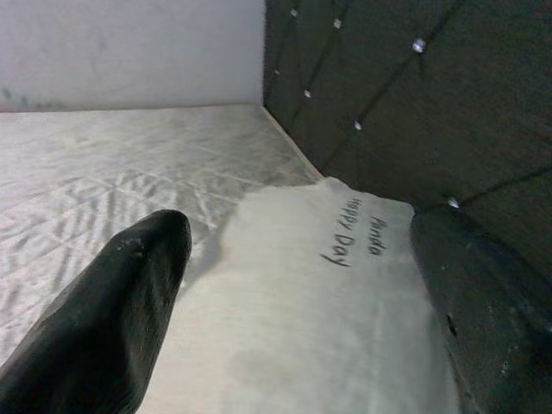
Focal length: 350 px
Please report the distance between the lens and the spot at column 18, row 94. 110.4 cm
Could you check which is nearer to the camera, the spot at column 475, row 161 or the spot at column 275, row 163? the spot at column 475, row 161
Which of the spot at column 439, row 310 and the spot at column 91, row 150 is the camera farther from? the spot at column 91, row 150
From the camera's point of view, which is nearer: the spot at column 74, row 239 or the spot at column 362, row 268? the spot at column 362, row 268
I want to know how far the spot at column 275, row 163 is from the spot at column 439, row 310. 86.3 cm
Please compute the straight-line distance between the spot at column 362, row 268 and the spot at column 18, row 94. 123.6 cm
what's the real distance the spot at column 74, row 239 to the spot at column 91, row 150 37.7 cm
